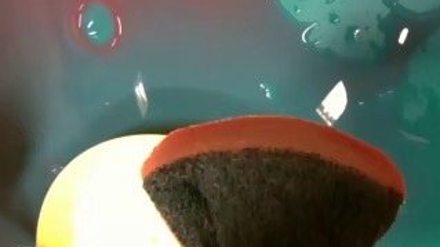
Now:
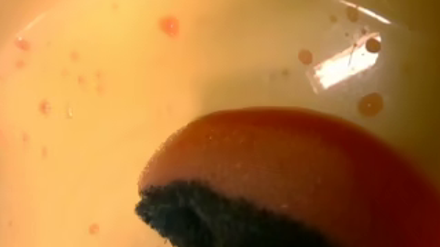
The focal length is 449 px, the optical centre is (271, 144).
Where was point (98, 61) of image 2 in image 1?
[94, 148]
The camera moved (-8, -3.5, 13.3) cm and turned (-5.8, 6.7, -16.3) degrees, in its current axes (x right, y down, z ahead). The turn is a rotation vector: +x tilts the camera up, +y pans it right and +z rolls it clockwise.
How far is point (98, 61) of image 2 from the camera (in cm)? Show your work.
In image 1: (94, 148)
Lens distortion: small
With the camera's turn undone = (94, 148) rotated by (5.8, -6.7, 16.3) degrees = (42, 41)
Shift in x = 42 - 98 = -56 px
Pixels from centre = 42 - 271 = -229 px
Depth = (focal length * move right - pixels from centre * move ahead) / shift = (449 * (-8) - (-229) * 13.3) / (-56) = (-3592 - (-3045.7)) / (-56) = -546.3 / (-56) = 9.8 cm
